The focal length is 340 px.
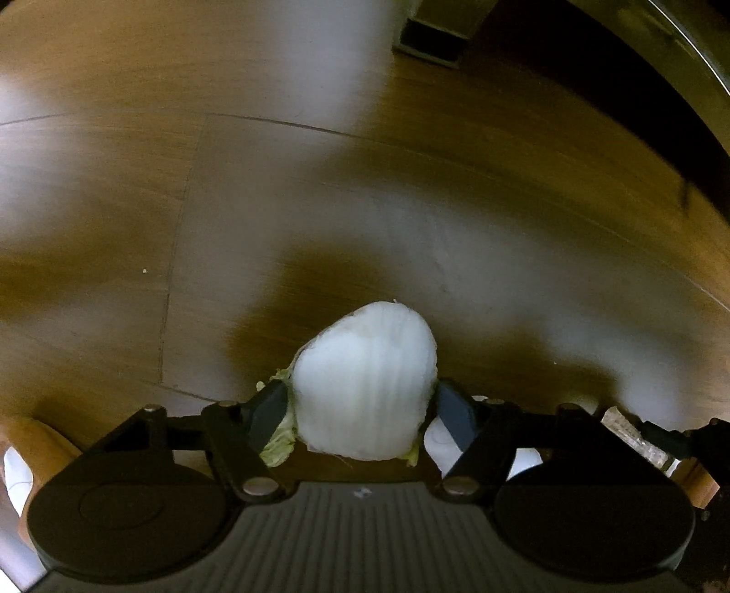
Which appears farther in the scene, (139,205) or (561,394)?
(561,394)

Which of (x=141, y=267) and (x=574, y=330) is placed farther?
(x=574, y=330)

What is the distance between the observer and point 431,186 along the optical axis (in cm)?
15.4

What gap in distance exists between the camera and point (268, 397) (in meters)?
0.11

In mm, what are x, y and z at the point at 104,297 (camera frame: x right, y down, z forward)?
(-135, -4, 143)

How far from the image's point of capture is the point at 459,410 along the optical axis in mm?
110

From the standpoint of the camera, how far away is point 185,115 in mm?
135

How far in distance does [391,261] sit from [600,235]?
0.14m

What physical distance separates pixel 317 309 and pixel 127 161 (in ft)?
0.42

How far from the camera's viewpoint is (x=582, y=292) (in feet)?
0.56

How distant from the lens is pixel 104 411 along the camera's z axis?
0.15m

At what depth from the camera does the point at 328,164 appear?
0.15 m

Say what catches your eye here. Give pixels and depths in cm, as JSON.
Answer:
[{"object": "furniture leg", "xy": [434, 32], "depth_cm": 12.9}]

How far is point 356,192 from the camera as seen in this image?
0.15m

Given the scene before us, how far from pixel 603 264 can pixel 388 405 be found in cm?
15.9

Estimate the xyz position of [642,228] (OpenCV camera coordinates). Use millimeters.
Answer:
(195, -52, 172)

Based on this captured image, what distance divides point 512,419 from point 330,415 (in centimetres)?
7.0

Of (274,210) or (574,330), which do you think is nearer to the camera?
(274,210)
